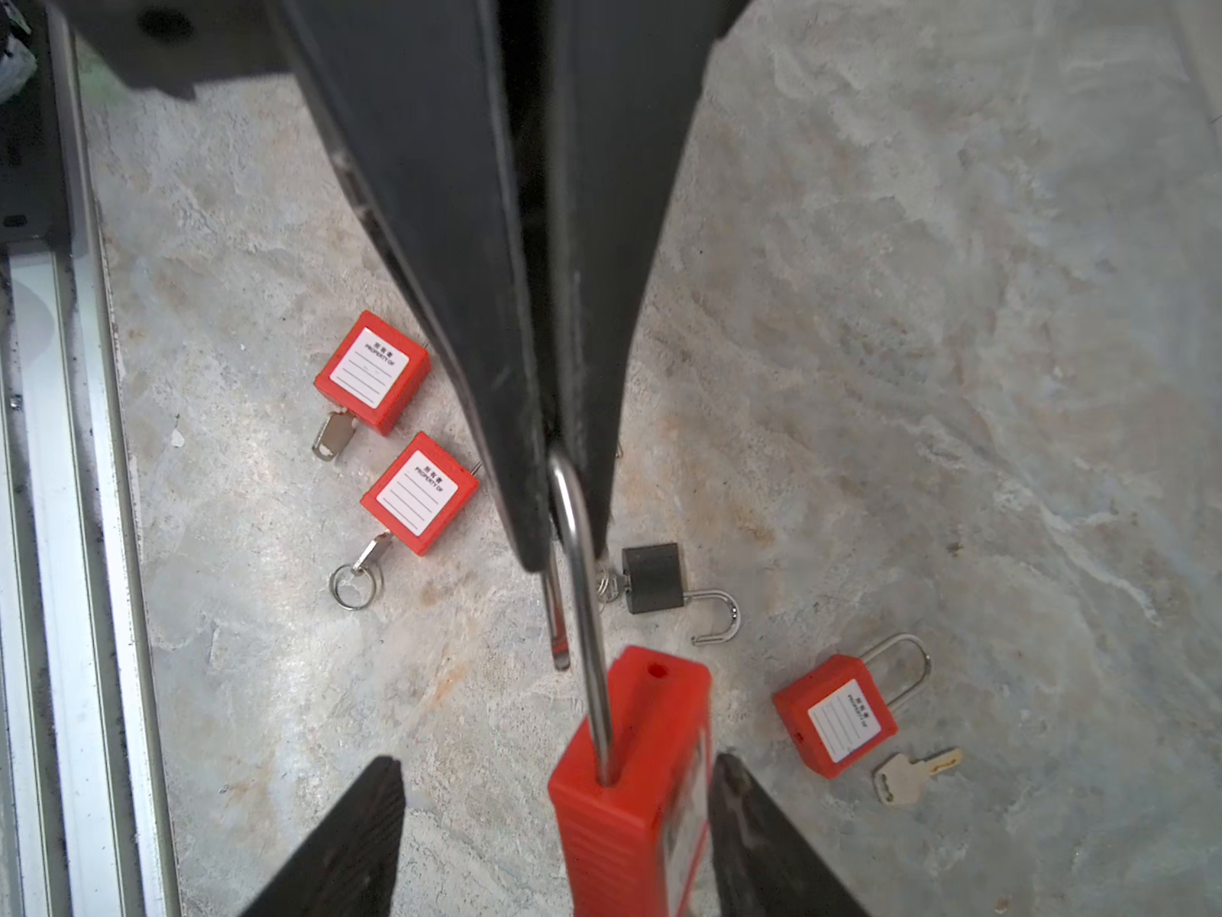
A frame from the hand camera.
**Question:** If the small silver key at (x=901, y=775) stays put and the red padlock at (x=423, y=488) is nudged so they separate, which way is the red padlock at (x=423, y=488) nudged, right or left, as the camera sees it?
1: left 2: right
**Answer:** 1

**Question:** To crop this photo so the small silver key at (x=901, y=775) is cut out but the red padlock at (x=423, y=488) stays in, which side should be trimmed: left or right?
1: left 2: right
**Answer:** 2

